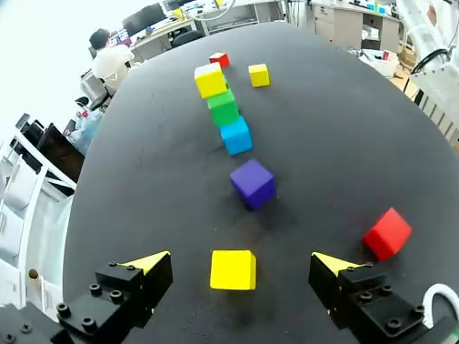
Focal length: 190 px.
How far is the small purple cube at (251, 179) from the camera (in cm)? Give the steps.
Physical span ≈ 4.2 cm
Edge pixels: (241, 165), (267, 200)
Span in the image = √((267 − 241)² + (200 − 165)²) = 44 px
Distance = focal length × physical span / span in the image = 190 × 4.2 / 44 = 18.1 cm
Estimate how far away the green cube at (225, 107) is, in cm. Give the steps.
Physical span ≈ 2.9 cm
Edge pixels: (211, 113), (236, 103)
Span in the image = √((236 − 211)² + (113 − 103)²) = 27 px
Distance = focal length × physical span / span in the image = 190 × 2.9 / 27 = 20.4 cm
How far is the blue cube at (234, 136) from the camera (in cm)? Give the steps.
Physical span ≈ 2.9 cm
Edge pixels: (224, 141), (248, 131)
Span in the image = √((248 − 224)² + (141 − 131)²) = 26 px
Distance = focal length × physical span / span in the image = 190 × 2.9 / 26 = 21.2 cm
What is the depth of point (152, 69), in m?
0.516
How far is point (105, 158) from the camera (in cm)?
29.7
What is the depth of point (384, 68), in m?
1.350
